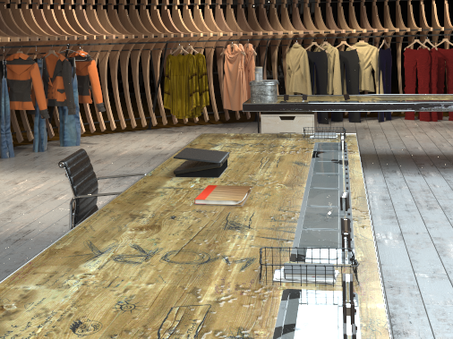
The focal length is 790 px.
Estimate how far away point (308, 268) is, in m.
2.440
